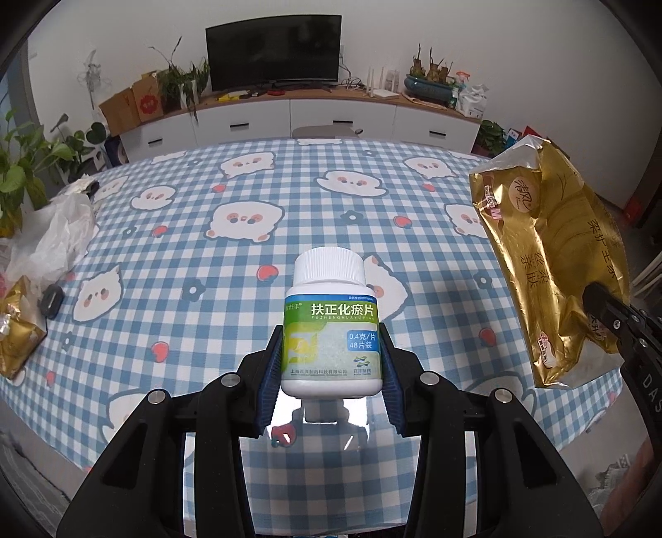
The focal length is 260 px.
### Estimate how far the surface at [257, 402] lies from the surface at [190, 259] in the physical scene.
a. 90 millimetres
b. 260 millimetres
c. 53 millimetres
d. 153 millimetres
b.

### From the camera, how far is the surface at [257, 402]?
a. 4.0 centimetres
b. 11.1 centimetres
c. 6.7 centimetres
c.

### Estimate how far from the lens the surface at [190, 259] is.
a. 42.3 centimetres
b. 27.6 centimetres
b.

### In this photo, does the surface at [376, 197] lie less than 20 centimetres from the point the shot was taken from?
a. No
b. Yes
a.

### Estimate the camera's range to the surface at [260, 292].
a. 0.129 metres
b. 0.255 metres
b.

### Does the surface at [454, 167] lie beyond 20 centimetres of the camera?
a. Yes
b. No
a.

